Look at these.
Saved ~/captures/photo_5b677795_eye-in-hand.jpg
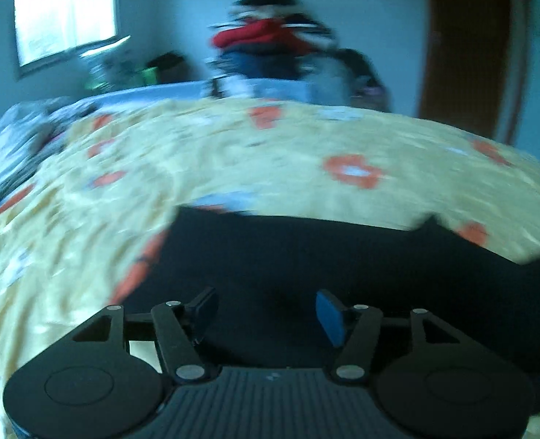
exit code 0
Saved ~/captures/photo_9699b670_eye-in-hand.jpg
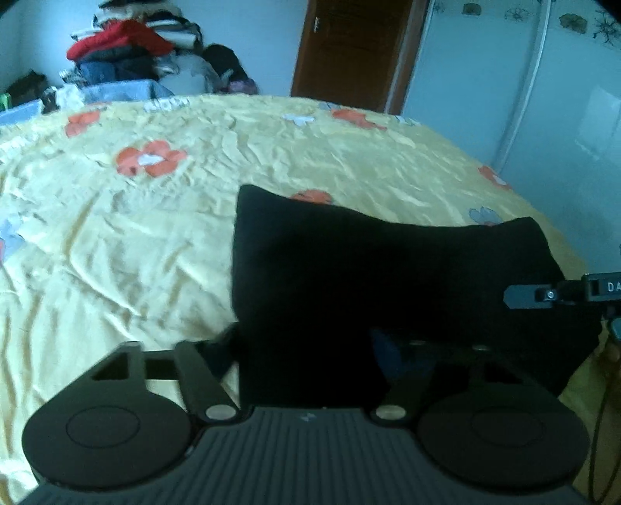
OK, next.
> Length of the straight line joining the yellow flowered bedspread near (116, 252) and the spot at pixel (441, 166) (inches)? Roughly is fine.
18
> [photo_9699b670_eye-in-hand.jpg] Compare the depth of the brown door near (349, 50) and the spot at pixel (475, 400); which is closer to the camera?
spot at pixel (475, 400)
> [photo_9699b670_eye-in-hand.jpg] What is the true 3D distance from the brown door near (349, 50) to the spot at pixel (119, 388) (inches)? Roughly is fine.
106
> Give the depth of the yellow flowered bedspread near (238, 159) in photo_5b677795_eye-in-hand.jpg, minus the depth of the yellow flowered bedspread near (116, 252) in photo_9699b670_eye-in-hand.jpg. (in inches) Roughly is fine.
11
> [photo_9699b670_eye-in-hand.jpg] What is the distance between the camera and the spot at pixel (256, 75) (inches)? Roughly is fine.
79
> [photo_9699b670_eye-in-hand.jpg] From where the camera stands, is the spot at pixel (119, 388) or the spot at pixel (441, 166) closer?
spot at pixel (119, 388)
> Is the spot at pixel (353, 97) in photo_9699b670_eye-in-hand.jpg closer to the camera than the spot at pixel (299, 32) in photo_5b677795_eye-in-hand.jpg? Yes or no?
no
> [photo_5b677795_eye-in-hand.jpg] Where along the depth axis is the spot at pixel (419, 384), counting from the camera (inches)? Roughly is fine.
2
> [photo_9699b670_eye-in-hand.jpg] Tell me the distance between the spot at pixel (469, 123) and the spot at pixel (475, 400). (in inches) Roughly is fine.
46
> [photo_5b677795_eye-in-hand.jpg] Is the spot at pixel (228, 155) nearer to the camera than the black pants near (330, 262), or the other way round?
black pants near (330, 262)
